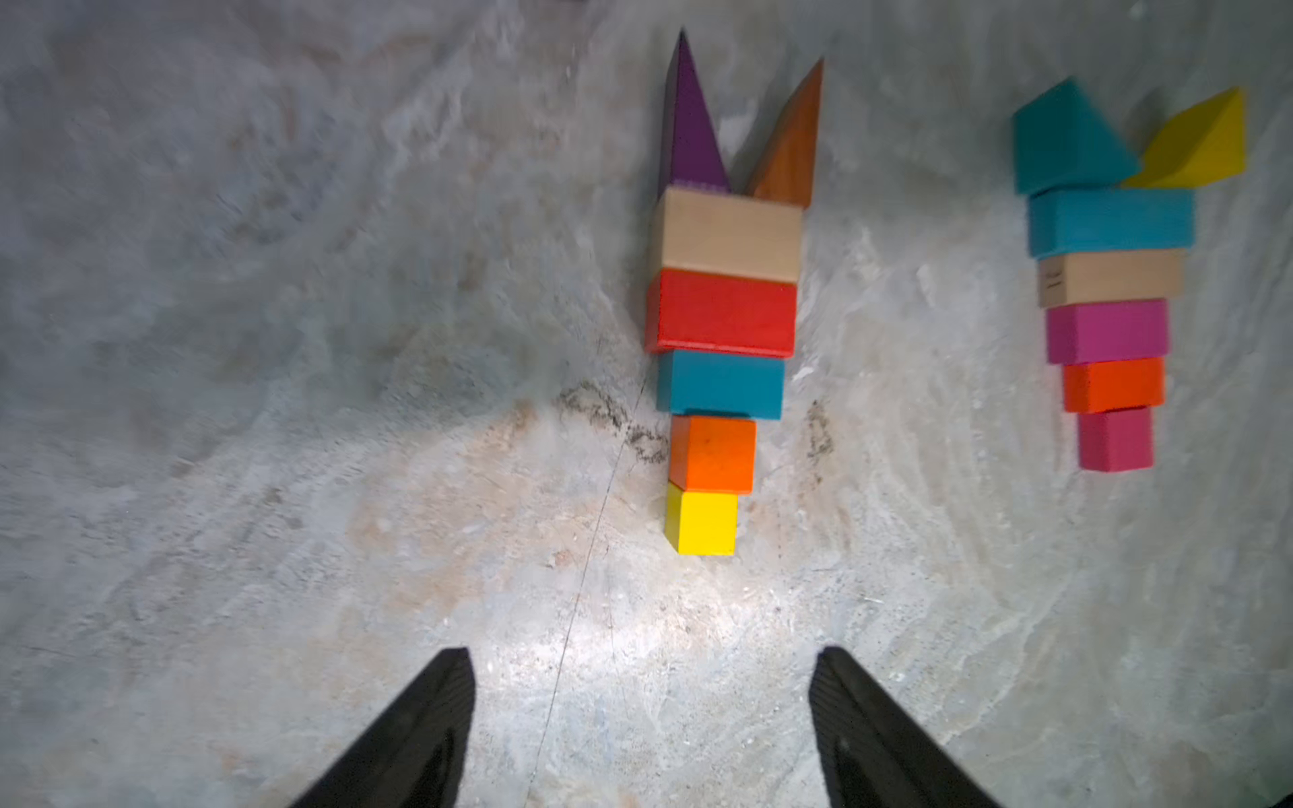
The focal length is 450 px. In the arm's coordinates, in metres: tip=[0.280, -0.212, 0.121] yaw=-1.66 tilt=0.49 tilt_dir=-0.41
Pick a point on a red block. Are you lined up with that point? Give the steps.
Red block: at (707, 312)
Going straight down, the gripper lands at: (597, 529)
Error right in the image ≈ 0.042 m
Error up in the image ≈ 0.087 m
Image right, in the arm's axes = (cos(yaw), sin(yaw)) = (cos(-1.66), sin(-1.66)) = (-0.089, -0.996)
Image up, in the arm's axes = (-sin(yaw), cos(yaw)) = (0.996, -0.089)
Move = error right × image right + error up × image up = 0.042 × (-0.089, -0.996) + 0.087 × (0.996, -0.089) = (0.083, -0.050) m
New position = tip + move = (0.280, -0.212) + (0.083, -0.050) = (0.363, -0.262) m
Length of the move = √(0.083² + (-0.050)²) = 0.097 m
Lined up (within 0.02 m)? 0.097 ≥ 0.02, so no
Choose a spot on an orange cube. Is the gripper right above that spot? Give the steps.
Orange cube: at (711, 444)
Going straight down, the gripper lands at: (597, 529)
Error right in the image ≈ 0.044 m
Error up in the image ≈ 0.037 m
Image right, in the arm's axes = (cos(yaw), sin(yaw)) = (cos(-1.66), sin(-1.66)) = (-0.089, -0.996)
Image up, in the arm's axes = (-sin(yaw), cos(yaw)) = (0.996, -0.089)
Move = error right × image right + error up × image up = 0.044 × (-0.089, -0.996) + 0.037 × (0.996, -0.089) = (0.033, -0.047) m
New position = tip + move = (0.280, -0.212) + (0.033, -0.047) = (0.313, -0.259) m
Length of the move = √(0.033² + (-0.047)²) = 0.057 m
Lined up (within 0.02 m)? 0.057 ≥ 0.02, so no
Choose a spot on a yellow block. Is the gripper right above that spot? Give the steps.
Yellow block: at (702, 514)
Going straight down, the gripper lands at: (597, 529)
Error right in the image ≈ 0.041 m
Error up in the image ≈ 0.010 m
Image right, in the arm's axes = (cos(yaw), sin(yaw)) = (cos(-1.66), sin(-1.66)) = (-0.089, -0.996)
Image up, in the arm's axes = (-sin(yaw), cos(yaw)) = (0.996, -0.089)
Move = error right × image right + error up × image up = 0.041 × (-0.089, -0.996) + 0.010 × (0.996, -0.089) = (0.006, -0.042) m
New position = tip + move = (0.280, -0.212) + (0.006, -0.042) = (0.286, -0.254) m
Length of the move = √(0.006² + (-0.042)²) = 0.042 m
Lined up (within 0.02 m)? 0.042 ≥ 0.02, so no
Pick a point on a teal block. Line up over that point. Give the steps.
Teal block: at (1071, 153)
Going straight down, the gripper lands at: (597, 529)
Error right in the image ≈ 0.223 m
Error up in the image ≈ 0.164 m
Image right, in the arm's axes = (cos(yaw), sin(yaw)) = (cos(-1.66), sin(-1.66)) = (-0.089, -0.996)
Image up, in the arm's axes = (-sin(yaw), cos(yaw)) = (0.996, -0.089)
Move = error right × image right + error up × image up = 0.223 × (-0.089, -0.996) + 0.164 × (0.996, -0.089) = (0.143, -0.237) m
New position = tip + move = (0.280, -0.212) + (0.143, -0.237) = (0.423, -0.449) m
Length of the move = √(0.143² + (-0.237)²) = 0.277 m
Lined up before moving (within 0.02 m)? 0.277 ≥ 0.02, so no
